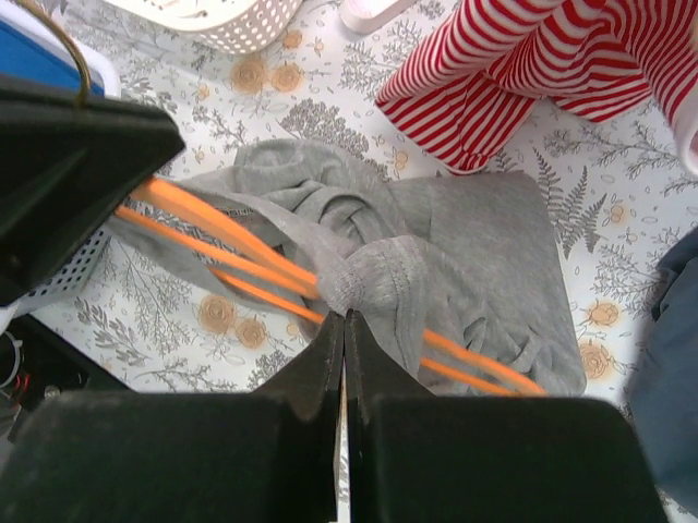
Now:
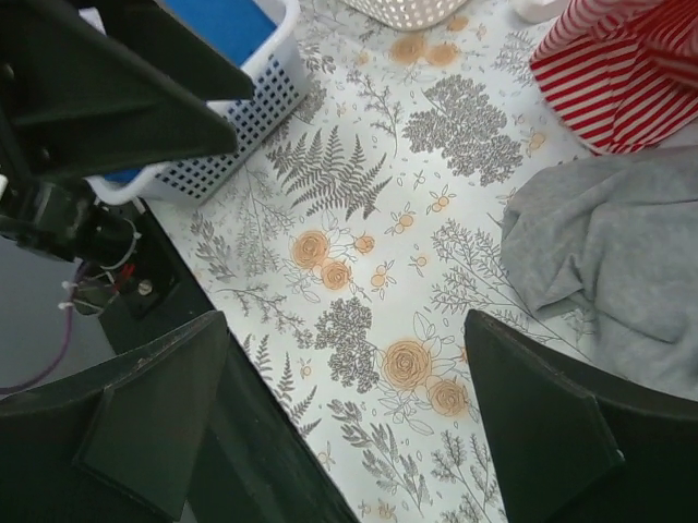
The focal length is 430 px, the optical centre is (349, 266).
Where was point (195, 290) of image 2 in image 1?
[110, 381]
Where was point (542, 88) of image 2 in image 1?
[392, 120]
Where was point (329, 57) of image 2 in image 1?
[166, 93]
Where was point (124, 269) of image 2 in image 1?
[18, 382]
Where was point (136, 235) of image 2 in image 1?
[17, 344]
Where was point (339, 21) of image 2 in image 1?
[162, 47]
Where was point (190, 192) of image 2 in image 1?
[64, 288]
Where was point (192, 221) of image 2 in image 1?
[77, 310]
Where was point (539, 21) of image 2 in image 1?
[371, 30]
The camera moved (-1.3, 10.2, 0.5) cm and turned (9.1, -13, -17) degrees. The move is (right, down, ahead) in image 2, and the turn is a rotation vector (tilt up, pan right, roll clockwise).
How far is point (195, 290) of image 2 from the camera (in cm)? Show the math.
In image 1: (110, 381)
Lens distortion: small
With the camera's turn undone = (110, 381) rotated by (-9.1, 13, 17) degrees = (187, 383)
Disparity in y = 383 − 290 = 93 px
Pixels from centre = 383 − 266 = 117 px
Depth = (focal length × move down − pixels from centre × move ahead) ÷ disparity = (430 × 10.2 − 117 × 0.5) ÷ 93 = (4386 − 58.5) ÷ 93 = 4327.5 ÷ 93 = 46.5 cm
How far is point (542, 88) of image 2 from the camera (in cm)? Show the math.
In image 1: (392, 120)
Lens distortion: small
With the camera's turn undone = (392, 120) rotated by (-9.1, 13, 17) degrees = (522, 220)
Disparity in y = 220 − 88 = 132 px
Pixels from centre = 220 − 266 = -46 px
Depth = (focal length × move down − pixels from centre × move ahead) ÷ disparity = (430 × 10.2 − (-46) × 0.5) ÷ 132 = (4386 − (-23)) ÷ 132 = 4409 ÷ 132 = 33.4 cm
